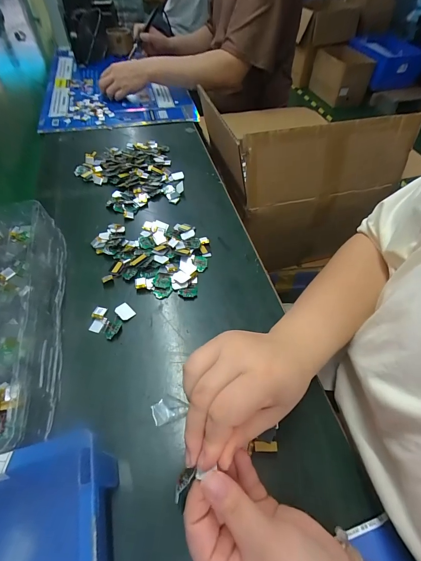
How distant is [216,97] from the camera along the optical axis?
896mm

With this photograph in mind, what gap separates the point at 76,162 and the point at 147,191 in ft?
0.605

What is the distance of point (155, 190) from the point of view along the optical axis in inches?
20.27

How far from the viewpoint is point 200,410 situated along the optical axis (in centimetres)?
19.9

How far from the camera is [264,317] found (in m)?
0.365

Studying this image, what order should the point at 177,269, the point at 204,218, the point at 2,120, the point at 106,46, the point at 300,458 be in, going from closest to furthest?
the point at 300,458, the point at 177,269, the point at 204,218, the point at 106,46, the point at 2,120

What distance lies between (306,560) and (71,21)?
124.1 centimetres

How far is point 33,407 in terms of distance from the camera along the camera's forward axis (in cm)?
25.4

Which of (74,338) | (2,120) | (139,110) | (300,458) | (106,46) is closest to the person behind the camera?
(300,458)

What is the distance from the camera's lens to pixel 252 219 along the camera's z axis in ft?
1.905

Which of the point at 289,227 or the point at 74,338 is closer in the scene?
the point at 74,338

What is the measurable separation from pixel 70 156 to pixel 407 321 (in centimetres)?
64.1

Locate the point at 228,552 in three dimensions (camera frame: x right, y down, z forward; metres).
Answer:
(0.012, 0.176, 0.183)

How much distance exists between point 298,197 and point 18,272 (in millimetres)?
499

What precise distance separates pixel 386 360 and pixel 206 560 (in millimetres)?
187

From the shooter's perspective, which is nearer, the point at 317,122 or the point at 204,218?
the point at 204,218

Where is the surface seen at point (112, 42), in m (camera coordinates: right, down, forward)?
(-0.329, -0.799, 0.954)

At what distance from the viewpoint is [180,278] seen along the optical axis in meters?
0.395

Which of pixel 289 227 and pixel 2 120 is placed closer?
pixel 289 227

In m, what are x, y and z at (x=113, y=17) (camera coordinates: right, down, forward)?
(-0.346, -0.936, 1.012)

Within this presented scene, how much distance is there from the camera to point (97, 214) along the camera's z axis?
475mm

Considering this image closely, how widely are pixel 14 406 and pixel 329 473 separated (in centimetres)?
29.4

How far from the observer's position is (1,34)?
1422 millimetres
